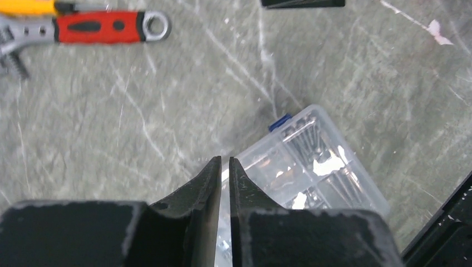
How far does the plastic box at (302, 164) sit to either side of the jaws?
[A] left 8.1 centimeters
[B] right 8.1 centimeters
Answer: B
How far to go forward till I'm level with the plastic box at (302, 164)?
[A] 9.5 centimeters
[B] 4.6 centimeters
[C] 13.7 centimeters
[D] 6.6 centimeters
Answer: D
